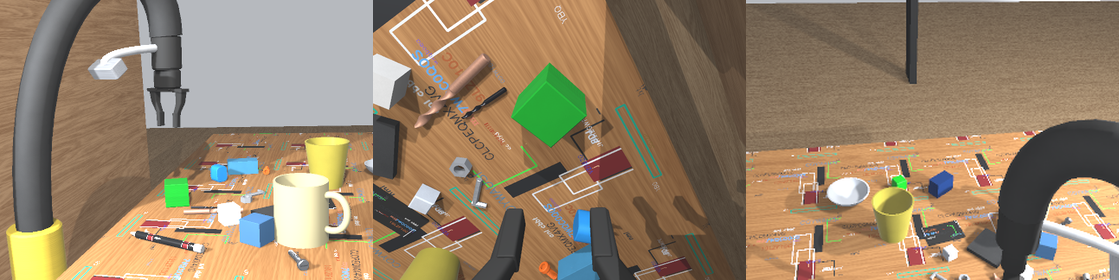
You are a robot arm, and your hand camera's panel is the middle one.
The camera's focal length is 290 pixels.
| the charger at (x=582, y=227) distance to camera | 33 cm |
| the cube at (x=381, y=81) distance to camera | 24 cm |
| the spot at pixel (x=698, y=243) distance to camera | 39 cm |
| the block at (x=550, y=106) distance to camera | 24 cm |
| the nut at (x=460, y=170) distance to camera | 33 cm |
